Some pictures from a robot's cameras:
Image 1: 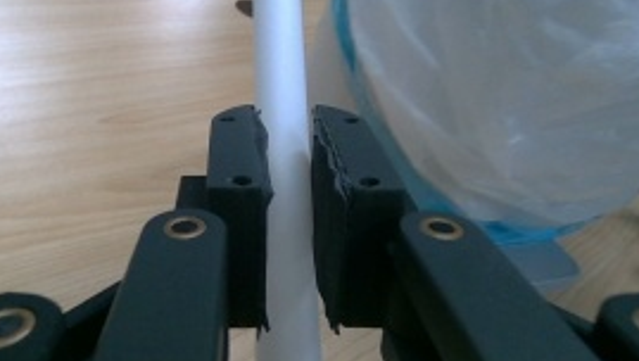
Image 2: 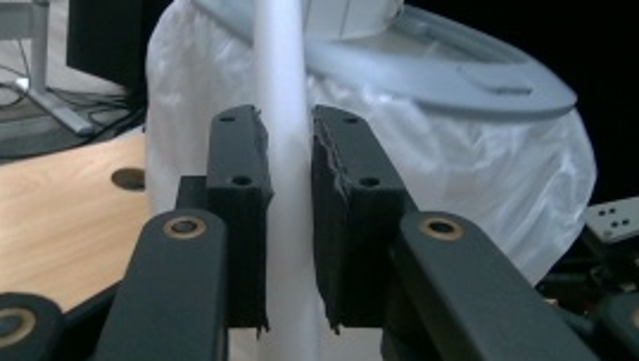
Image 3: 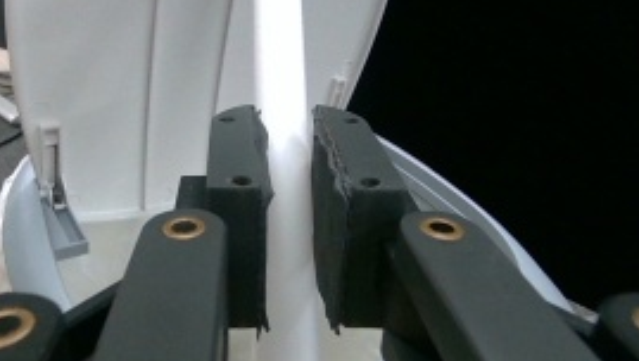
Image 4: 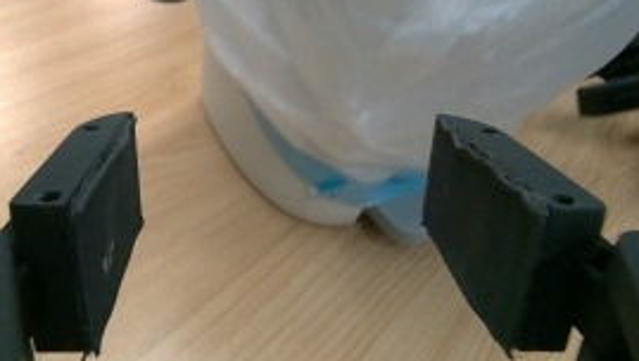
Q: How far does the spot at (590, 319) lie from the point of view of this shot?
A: roughly 0.081 m
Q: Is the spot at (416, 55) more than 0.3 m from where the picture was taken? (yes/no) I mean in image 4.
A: no
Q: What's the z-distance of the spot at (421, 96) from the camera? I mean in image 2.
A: roughly 0.205 m
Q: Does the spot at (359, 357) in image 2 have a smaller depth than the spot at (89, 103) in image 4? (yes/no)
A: yes
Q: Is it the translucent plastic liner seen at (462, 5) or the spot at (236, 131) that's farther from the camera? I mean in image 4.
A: the spot at (236, 131)
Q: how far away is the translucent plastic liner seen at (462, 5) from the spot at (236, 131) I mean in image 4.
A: roughly 0.173 m
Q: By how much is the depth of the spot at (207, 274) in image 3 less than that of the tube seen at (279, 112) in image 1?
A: 0.046 m
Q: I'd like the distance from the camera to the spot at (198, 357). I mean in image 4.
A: roughly 0.246 m
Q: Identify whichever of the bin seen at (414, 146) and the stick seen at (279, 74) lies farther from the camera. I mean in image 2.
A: the bin
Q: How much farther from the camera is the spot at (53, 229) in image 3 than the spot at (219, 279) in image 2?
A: 0.102 m
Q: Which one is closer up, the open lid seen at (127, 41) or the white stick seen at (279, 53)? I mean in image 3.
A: the white stick
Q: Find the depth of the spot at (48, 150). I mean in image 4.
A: roughly 0.312 m
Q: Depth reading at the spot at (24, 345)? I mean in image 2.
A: roughly 0.052 m
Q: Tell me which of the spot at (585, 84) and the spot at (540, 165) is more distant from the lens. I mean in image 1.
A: the spot at (540, 165)
